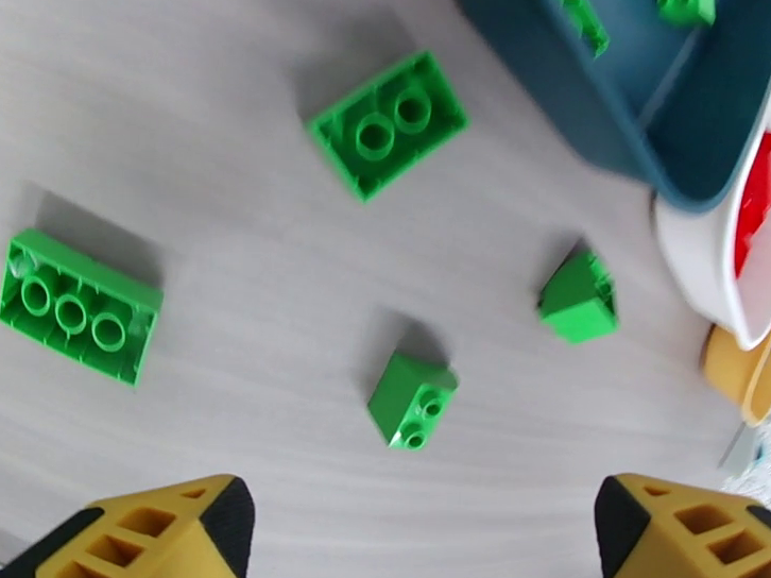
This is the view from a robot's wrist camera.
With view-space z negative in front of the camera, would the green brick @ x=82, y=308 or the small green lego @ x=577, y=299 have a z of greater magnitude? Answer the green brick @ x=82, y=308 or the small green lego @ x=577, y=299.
the small green lego
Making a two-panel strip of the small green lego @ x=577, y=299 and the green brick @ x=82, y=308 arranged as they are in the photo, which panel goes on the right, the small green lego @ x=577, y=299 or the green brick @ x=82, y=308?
the small green lego
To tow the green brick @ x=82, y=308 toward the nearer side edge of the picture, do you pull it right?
no
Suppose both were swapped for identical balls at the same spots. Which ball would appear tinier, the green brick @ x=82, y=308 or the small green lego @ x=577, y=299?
the small green lego
